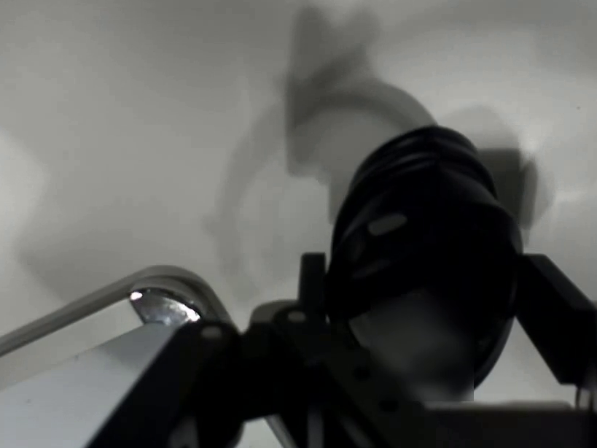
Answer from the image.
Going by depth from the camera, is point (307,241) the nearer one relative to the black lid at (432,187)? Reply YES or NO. NO
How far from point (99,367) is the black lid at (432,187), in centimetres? approx. 14.9 cm
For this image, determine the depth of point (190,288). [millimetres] approx. 203 mm
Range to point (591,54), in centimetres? approx. 17.3 cm
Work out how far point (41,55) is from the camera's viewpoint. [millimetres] approx. 182 mm
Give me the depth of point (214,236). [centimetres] approx. 20.0 cm
